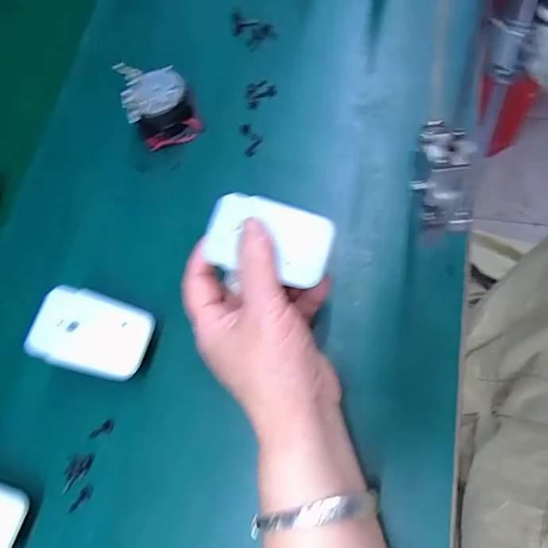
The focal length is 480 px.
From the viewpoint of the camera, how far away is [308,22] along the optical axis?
0.426 m

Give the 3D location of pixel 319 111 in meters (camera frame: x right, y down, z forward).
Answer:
(0.037, -0.131, 0.388)

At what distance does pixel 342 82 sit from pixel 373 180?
9.9 centimetres

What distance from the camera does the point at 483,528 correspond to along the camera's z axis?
0.726ft

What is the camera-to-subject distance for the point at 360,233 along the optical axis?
1.121 feet

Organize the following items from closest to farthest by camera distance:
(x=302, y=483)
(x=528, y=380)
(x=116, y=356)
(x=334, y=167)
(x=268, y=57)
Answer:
(x=302, y=483), (x=528, y=380), (x=116, y=356), (x=334, y=167), (x=268, y=57)

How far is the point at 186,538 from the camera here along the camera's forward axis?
29.9 centimetres

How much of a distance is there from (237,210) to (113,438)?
0.557ft

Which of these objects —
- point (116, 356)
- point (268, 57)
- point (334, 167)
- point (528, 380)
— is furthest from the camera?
point (268, 57)

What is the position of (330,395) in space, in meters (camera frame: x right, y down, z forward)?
(0.030, 0.064, 0.253)

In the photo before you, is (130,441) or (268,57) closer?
(130,441)

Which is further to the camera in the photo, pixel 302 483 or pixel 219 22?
pixel 219 22

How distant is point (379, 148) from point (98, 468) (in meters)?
0.300

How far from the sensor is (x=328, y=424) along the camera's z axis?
24.3cm

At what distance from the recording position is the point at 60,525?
295 millimetres

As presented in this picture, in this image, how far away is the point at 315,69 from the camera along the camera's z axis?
1.330 feet

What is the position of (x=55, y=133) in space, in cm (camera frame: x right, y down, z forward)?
(-18.1, -11.6, 39.8)

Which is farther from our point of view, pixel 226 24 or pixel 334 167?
pixel 226 24

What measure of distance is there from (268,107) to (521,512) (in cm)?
32.4

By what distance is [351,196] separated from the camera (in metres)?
0.356

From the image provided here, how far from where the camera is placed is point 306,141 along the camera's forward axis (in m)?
0.381

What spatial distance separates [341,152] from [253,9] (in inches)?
6.77

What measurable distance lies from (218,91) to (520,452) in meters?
0.336
